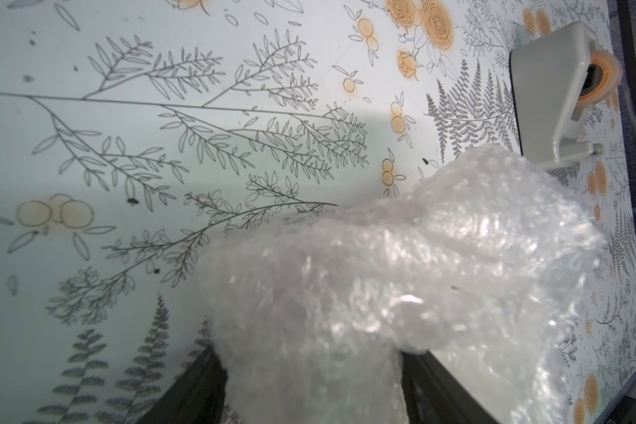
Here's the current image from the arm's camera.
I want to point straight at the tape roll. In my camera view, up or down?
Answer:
Up.
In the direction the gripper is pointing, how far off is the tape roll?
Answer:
6.7 inches.
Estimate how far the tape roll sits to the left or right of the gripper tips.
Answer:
Right: 9.7 inches.
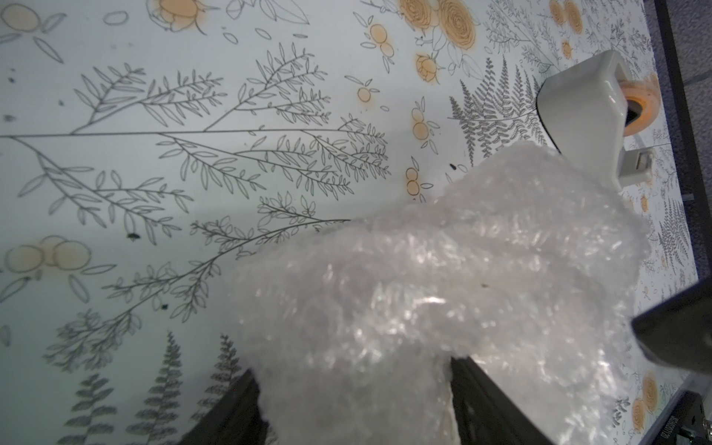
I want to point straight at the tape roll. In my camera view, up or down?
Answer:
Up.
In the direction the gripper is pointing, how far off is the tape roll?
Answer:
6.1 inches.
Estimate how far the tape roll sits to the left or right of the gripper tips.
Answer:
Right: 8.8 inches.
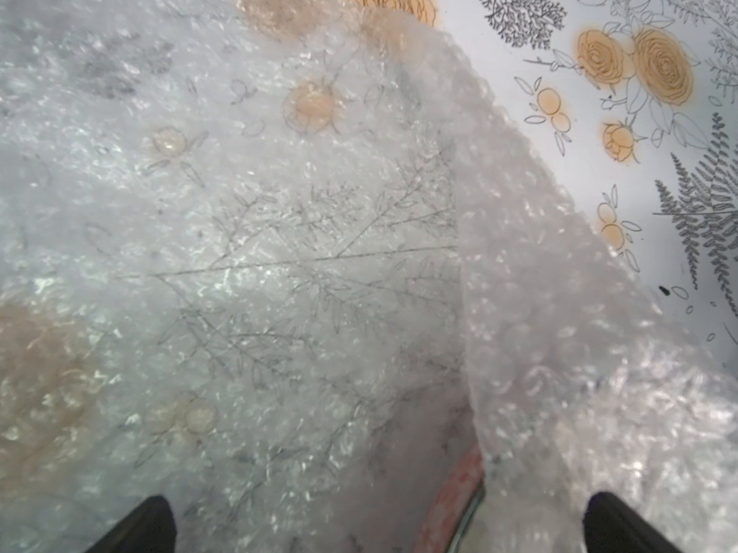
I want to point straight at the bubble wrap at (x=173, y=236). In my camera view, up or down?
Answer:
Up.
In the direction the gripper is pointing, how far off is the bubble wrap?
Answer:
2.1 inches.
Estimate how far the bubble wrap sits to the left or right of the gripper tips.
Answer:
Left: 2.3 inches.
